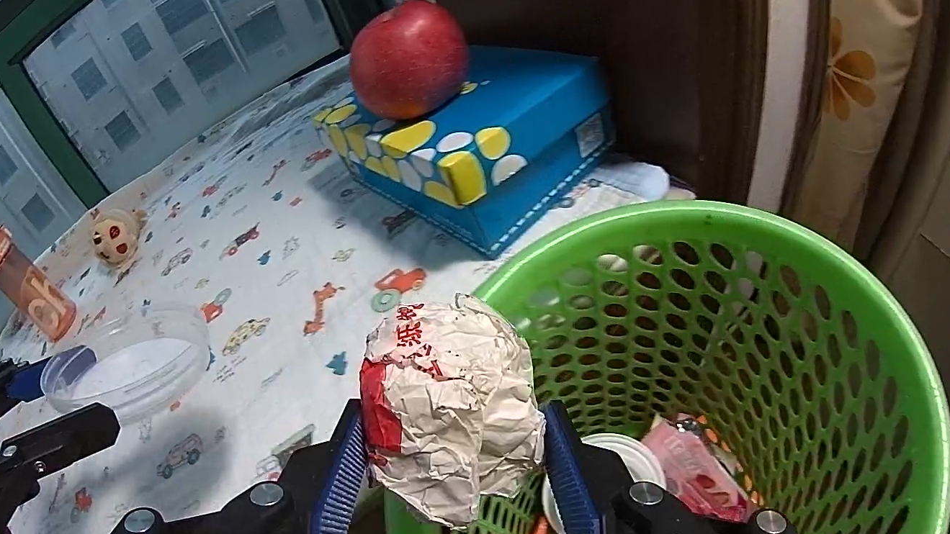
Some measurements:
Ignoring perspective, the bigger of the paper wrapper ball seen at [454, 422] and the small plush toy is the small plush toy.
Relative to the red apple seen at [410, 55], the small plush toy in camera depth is farther.
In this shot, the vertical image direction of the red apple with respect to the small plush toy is up.
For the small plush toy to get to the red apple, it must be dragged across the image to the right.
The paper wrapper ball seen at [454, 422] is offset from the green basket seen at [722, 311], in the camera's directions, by 17.6 centimetres left, 2.0 centimetres down and 15.3 centimetres back.
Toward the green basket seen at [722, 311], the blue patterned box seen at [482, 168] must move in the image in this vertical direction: down.
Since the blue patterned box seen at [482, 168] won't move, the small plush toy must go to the right in the image to meet it.
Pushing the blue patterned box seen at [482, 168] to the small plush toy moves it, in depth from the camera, farther
